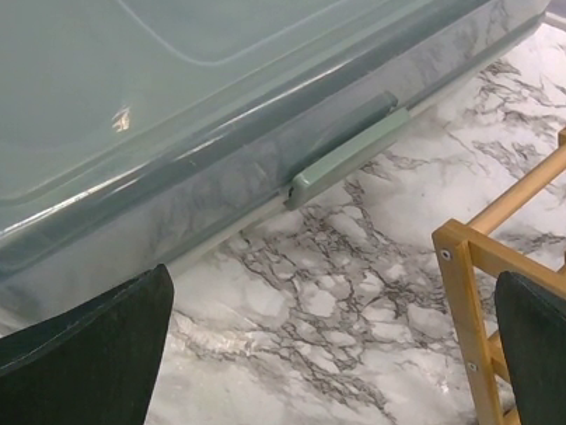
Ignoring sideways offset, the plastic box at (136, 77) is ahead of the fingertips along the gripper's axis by 10.8cm.
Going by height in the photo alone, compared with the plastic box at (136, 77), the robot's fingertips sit lower.
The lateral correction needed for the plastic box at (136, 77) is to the left.
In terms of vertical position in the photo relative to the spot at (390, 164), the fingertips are further down.
